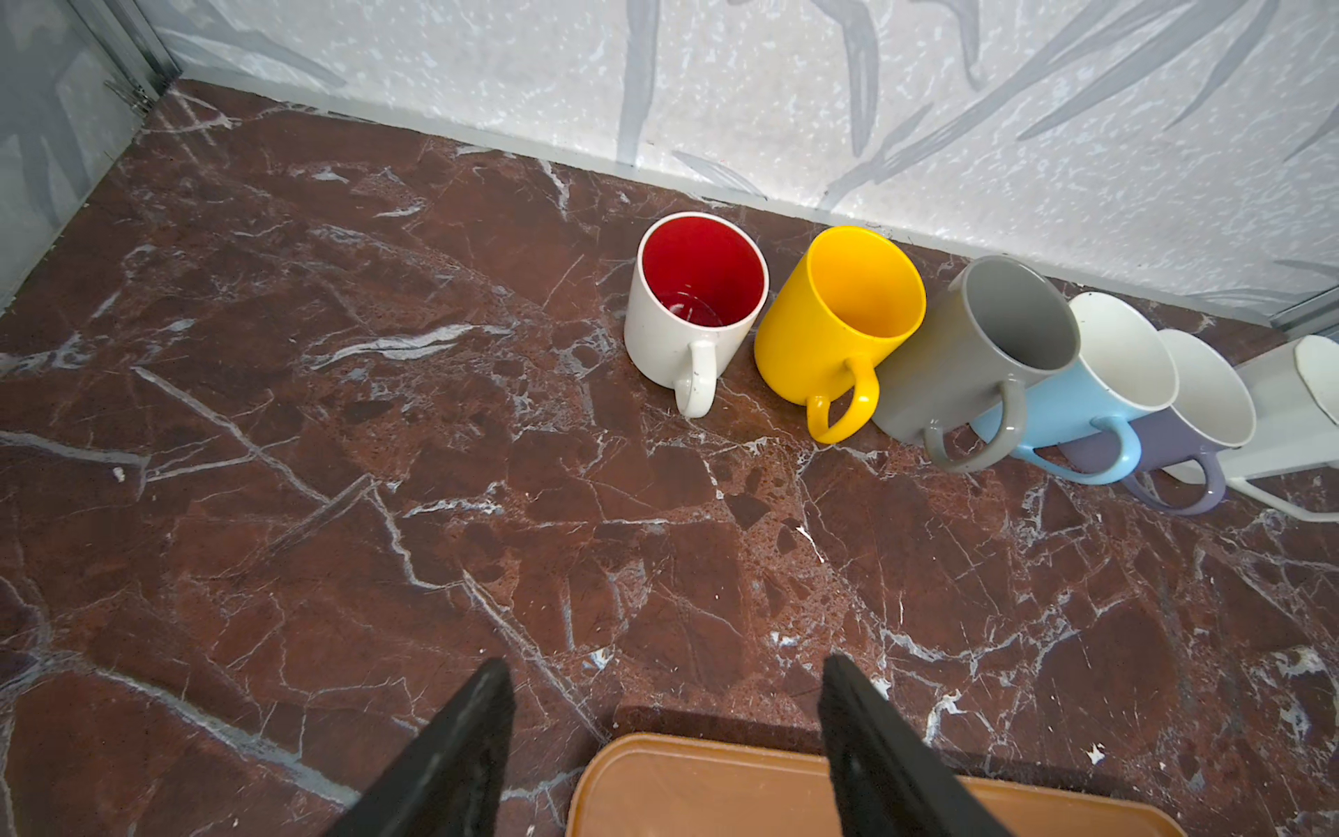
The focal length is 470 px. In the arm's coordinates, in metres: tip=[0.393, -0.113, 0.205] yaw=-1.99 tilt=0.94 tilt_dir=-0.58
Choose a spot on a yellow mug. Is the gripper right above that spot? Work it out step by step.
Yellow mug: at (806, 326)
Going straight down, the gripper lands at: (590, 674)
Gap right in the picture ≈ 0.117 m
Gap up in the picture ≈ 0.180 m
Picture right, in the arm's axes = (cos(yaw), sin(yaw)) = (cos(-1.99), sin(-1.99)) = (-0.407, -0.913)
Picture up, in the arm's axes = (-sin(yaw), cos(yaw)) = (0.913, -0.407)
Move = gap right * picture right + gap up * picture up = 0.117 * (-0.407, -0.913) + 0.180 * (0.913, -0.407) = (0.117, -0.180) m
Target = tip + move = (0.393, -0.113) + (0.117, -0.180) = (0.510, -0.293) m
Length of the move = sqrt(0.117^2 + (-0.180)^2) = 0.215 m
Lined up (within 0.02 m)? 0.215 >= 0.02, so no
